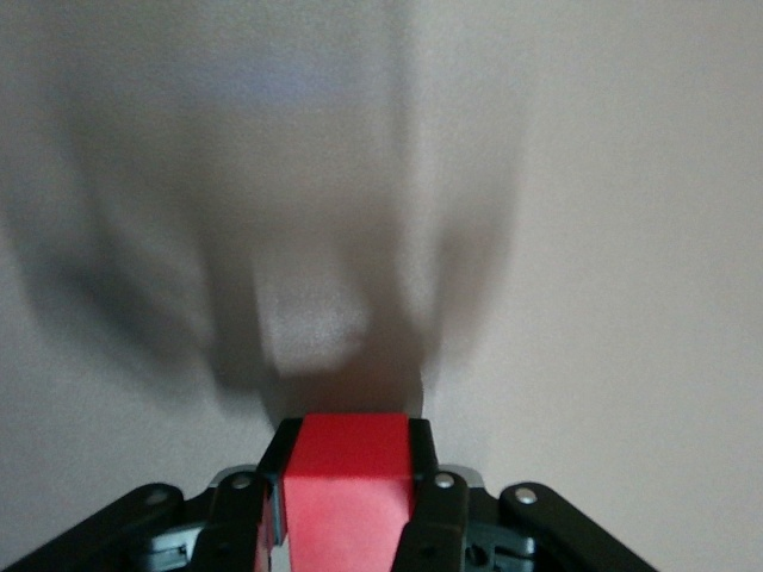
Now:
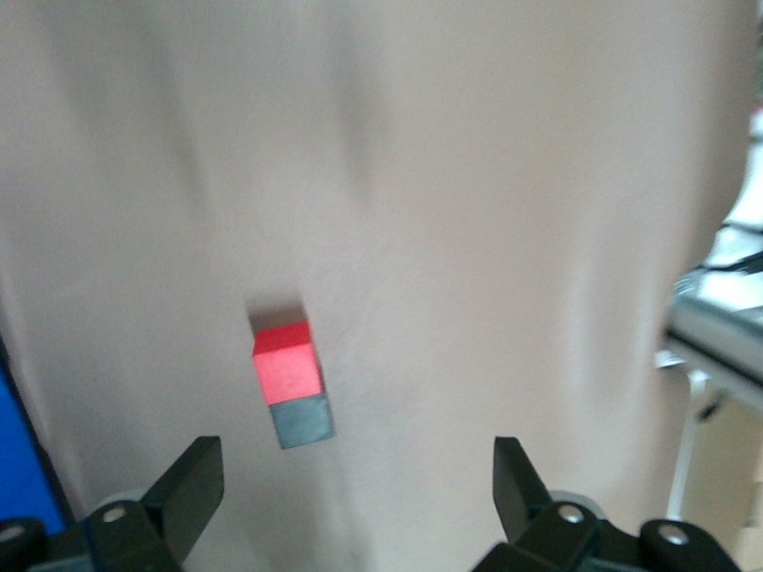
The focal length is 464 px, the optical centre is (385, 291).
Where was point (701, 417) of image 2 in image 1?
out of view
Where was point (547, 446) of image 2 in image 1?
out of view
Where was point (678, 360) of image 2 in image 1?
out of view
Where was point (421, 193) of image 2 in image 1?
[664, 203]
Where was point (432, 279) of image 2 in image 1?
[630, 364]
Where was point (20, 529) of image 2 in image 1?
on the gripper
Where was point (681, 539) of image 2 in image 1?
on the gripper
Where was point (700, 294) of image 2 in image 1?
out of view
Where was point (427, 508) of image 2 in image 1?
out of view
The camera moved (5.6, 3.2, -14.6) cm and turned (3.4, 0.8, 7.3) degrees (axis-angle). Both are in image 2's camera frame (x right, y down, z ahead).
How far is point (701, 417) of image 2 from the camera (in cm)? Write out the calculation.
In image 1: out of view, so can't triangulate
Estimated depth ~ 39.4 cm
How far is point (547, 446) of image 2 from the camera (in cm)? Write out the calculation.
In image 1: out of view, so can't triangulate
Estimated depth ~ 37.2 cm
